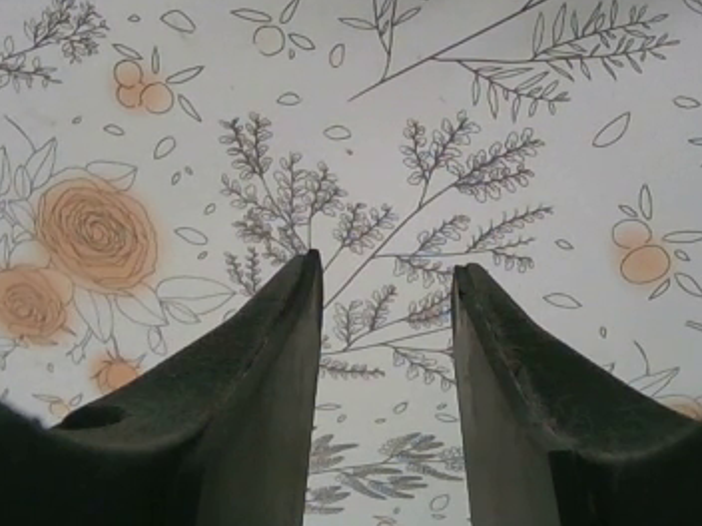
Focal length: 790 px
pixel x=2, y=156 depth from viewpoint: 23 centimeters
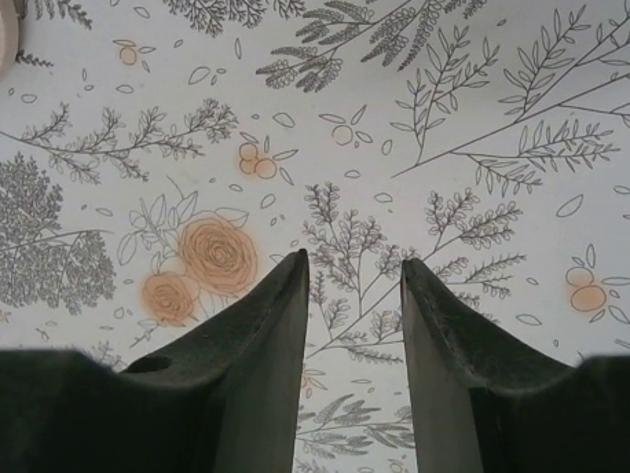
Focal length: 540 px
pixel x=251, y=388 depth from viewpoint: 7 centimeters
